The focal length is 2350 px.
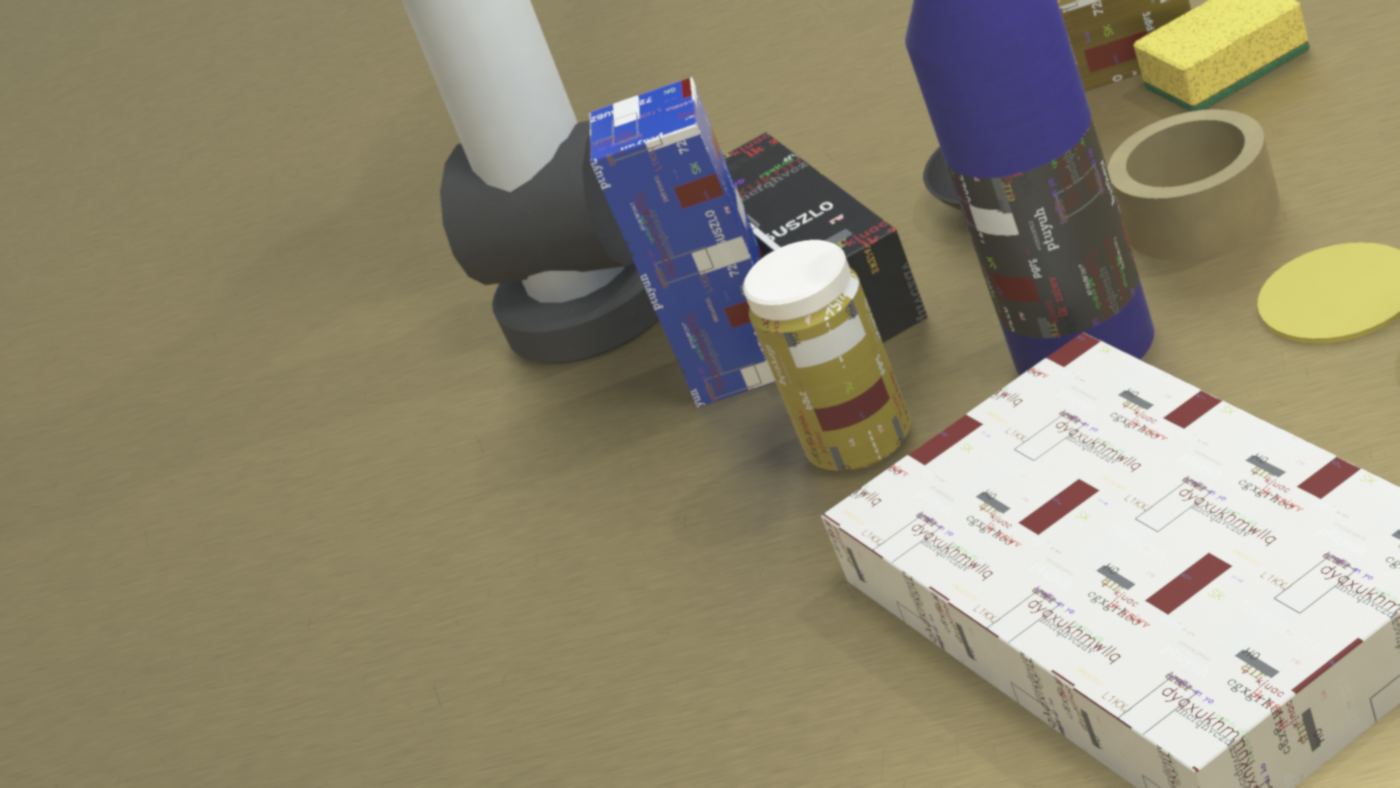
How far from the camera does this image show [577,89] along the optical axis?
199.8 centimetres

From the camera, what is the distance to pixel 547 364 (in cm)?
165.0

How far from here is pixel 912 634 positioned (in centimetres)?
128.5

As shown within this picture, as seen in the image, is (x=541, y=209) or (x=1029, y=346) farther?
(x=541, y=209)

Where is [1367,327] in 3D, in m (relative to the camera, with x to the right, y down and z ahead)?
(0.385, -0.038, 1.356)

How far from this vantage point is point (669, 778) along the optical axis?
1.260 metres

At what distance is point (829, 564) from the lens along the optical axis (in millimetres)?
1360

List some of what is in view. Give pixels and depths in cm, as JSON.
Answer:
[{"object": "sponge", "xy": [1220, 49], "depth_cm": 160.2}]

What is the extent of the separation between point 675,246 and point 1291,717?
21.24 inches

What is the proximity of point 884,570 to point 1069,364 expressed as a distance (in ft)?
0.572

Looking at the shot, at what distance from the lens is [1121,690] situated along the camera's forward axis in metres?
1.120

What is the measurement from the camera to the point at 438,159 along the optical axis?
6.504ft

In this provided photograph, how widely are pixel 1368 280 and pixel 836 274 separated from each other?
1.044 ft

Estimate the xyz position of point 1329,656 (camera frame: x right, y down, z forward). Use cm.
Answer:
(29.2, 12.2, 109.1)

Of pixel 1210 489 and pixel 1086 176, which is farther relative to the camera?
pixel 1086 176

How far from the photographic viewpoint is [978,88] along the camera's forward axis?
1.299m

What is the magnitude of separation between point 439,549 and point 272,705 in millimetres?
150

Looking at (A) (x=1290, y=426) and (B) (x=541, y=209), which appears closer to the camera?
(A) (x=1290, y=426)
